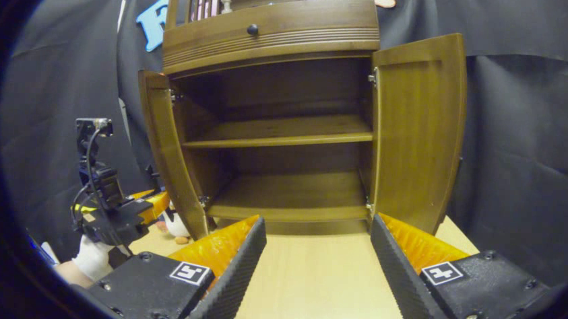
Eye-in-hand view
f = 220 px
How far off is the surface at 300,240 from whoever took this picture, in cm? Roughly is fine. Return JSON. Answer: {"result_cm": 66}
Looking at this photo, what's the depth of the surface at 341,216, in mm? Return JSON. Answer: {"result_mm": 630}
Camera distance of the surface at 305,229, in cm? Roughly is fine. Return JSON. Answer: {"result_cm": 71}
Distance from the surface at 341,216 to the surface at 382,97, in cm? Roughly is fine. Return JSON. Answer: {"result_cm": 42}
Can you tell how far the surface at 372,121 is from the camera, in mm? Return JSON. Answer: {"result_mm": 491}
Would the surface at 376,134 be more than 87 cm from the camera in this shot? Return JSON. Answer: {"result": false}
